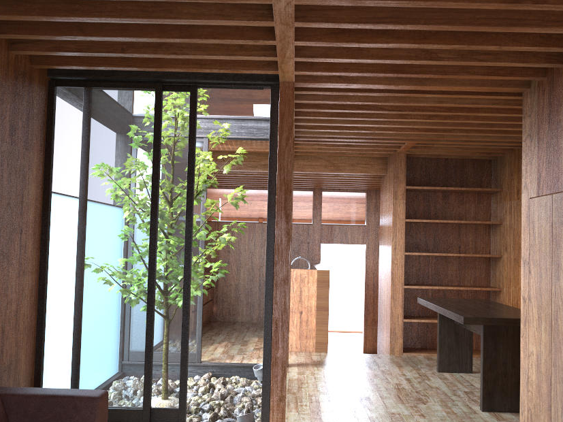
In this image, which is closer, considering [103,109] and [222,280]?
[103,109]

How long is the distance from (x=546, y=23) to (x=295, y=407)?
309 cm

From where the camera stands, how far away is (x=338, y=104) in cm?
481

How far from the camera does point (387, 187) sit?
7269mm

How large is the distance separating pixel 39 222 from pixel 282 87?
184cm

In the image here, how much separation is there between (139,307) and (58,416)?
1.22 metres

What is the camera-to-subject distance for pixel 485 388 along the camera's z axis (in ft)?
14.8

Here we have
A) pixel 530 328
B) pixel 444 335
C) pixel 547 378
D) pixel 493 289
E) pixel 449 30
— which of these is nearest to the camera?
pixel 449 30

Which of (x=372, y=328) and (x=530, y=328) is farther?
(x=372, y=328)

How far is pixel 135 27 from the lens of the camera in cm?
325

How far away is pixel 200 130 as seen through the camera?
6.15 meters

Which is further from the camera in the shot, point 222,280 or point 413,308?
point 222,280

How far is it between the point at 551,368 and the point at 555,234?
79 centimetres

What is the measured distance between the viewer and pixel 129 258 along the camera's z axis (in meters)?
4.02

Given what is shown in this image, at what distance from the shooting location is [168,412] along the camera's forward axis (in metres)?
4.00

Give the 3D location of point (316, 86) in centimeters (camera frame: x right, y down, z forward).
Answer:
(24, -85, 412)

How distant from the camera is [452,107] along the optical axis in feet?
15.7

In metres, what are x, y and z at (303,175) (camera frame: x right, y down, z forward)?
(0.29, -0.47, 7.88)

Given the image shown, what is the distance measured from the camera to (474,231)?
7233 millimetres

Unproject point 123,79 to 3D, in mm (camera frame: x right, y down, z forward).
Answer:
(-1066, -885, 4096)

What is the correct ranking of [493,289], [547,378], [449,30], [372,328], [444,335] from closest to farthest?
[449,30], [547,378], [444,335], [493,289], [372,328]

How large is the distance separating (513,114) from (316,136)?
2008 millimetres

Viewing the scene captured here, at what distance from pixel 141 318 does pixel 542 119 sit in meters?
2.88
